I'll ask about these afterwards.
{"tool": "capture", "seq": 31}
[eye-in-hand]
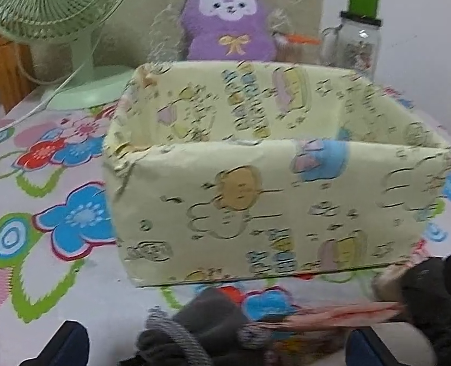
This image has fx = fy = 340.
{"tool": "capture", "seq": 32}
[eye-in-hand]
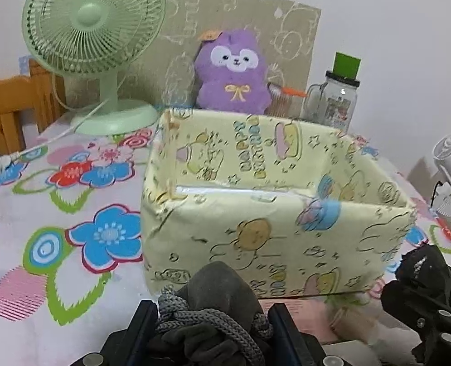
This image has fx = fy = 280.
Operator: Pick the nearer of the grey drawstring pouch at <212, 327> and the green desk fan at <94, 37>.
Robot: the grey drawstring pouch
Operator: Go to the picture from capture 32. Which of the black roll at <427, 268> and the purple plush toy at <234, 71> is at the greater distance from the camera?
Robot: the purple plush toy
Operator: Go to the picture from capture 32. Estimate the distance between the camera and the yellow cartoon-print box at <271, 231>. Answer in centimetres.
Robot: roughly 15.7cm
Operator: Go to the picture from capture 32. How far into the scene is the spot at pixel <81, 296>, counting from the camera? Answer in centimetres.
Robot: roughly 18.6cm
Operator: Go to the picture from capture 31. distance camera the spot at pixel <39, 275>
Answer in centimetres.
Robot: roughly 20.2cm
